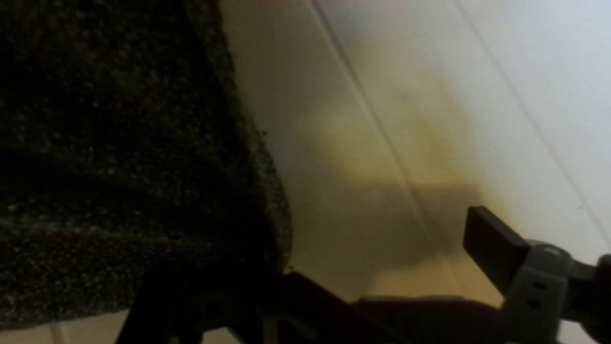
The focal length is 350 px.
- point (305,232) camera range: 18.2 centimetres
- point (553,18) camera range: 19.6 centimetres
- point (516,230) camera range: 18.5 centimetres
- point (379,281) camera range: 17.8 centimetres
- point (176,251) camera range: 16.9 centimetres
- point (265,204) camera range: 17.7 centimetres
